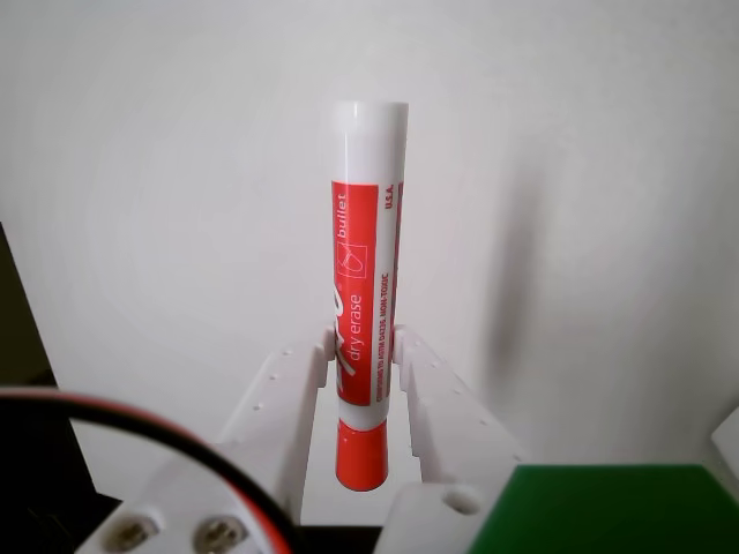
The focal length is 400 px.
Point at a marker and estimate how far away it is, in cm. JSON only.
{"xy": [367, 141], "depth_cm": 11.0}
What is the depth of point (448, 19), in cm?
18.9
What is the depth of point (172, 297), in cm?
30.8
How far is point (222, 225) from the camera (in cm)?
27.1
